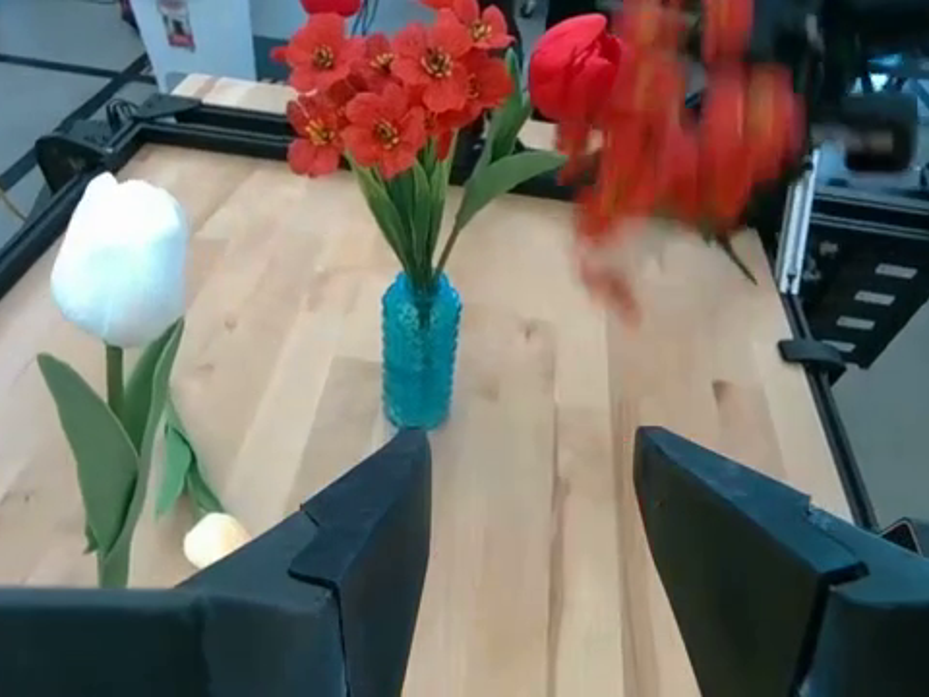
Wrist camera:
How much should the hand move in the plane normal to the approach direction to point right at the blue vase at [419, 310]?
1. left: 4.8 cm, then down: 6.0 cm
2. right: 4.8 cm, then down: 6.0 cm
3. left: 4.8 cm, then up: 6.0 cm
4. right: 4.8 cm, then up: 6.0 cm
1.
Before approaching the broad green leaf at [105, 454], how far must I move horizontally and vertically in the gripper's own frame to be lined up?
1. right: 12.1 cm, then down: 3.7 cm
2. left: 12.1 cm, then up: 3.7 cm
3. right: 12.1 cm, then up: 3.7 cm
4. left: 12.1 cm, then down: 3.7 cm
4.
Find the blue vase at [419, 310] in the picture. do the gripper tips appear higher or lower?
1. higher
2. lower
2.
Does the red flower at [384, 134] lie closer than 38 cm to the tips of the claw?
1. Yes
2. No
1.
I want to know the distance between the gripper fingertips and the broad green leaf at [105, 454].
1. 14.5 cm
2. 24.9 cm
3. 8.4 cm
1.
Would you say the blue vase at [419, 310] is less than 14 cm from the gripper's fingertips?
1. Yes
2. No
2.
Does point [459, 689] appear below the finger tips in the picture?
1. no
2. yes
2.
